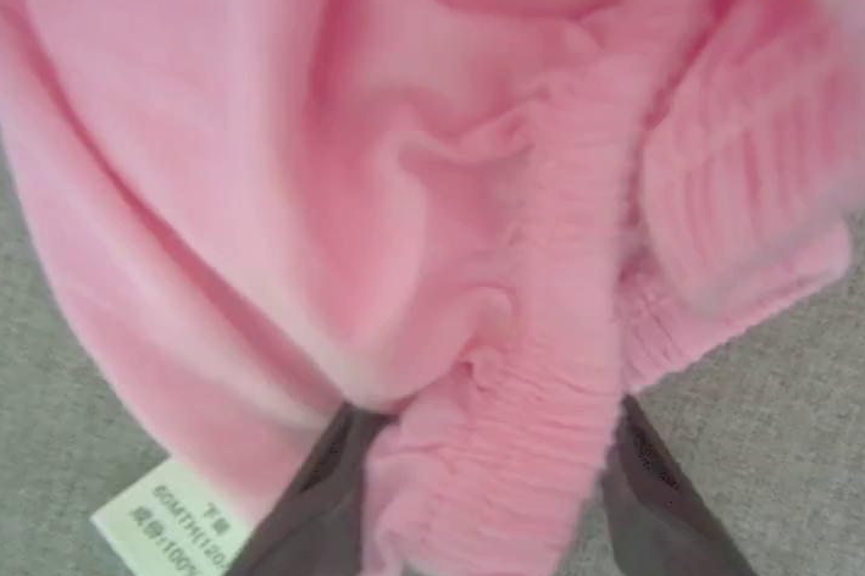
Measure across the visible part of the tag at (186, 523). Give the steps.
Real size ~ 1.9 cm
Edge pixels: (135, 574), (215, 496)
Size in pixels = sqrt((215 - 135)**2 + (574 - 496)**2) = 112 px
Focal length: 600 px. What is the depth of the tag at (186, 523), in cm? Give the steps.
Depth = focal length * real size / size in pixels = 600 * 1.9 / 112 = 10.2 cm
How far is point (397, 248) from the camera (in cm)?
9.1
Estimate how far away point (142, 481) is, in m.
0.100
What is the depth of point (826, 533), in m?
0.103
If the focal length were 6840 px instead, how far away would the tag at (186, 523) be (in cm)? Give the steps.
Depth = focal length * real size / size in pixels = 6840 * 1.9 / 112 = 116.0 cm
